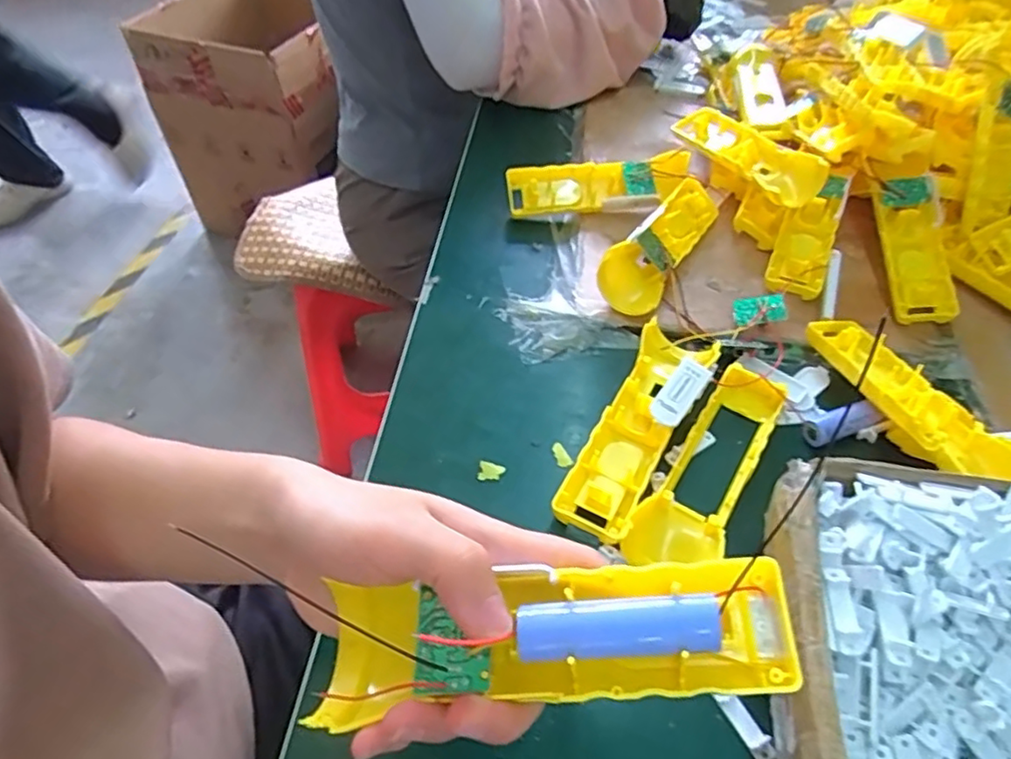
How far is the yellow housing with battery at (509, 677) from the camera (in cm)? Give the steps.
Opposite edges: (334, 665), (792, 623)
Real span ≈ 15.8 cm
Span in pixels = √((792 - 334)² + (665 - 623)²) = 460 px
Focal length ≈ 630 px
Depth = focal length × real span / span in pixels = 630 × 15.8 / 460 = 21.6 cm
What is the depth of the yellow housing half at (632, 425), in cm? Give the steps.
Opposite edges: (679, 346), (583, 530)
Real span ≈ 13.0 cm
Span in pixels = √((679 - 583)² + (530 - 346)²) = 208 px
Depth = focal length × real span / span in pixels = 630 × 13.0 / 208 = 39.4 cm
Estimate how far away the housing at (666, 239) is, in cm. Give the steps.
Opposite edges: (697, 180), (612, 308)
Real span ≈ 12.1 cm
Span in pixels = √((697 - 612)² + (308 - 180)²) = 154 px
Depth = focal length × real span / span in pixels = 630 × 12.1 / 154 = 49.5 cm
